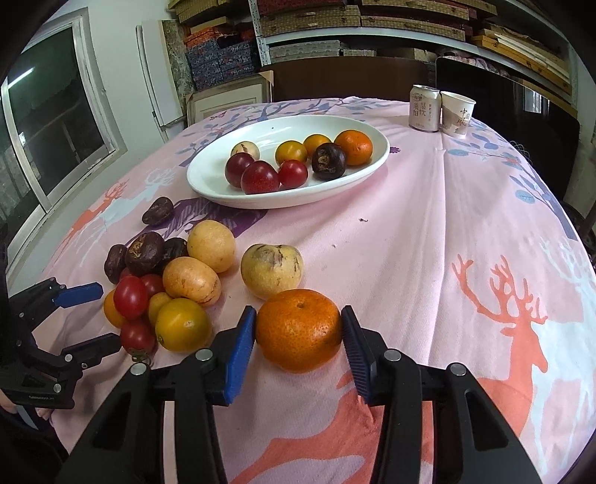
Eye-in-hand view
> If the image were mistakenly rotated a full 360 degrees, which side of centre would the red tomato seen at 131,301 land on, left or right?
(1) right
(2) left
2
> When the red tomato seen at 131,301 and the orange seen at 298,323 are slid together sideways, which edge of the orange seen at 298,323 makes contact, left or right?
(1) right
(2) left
2
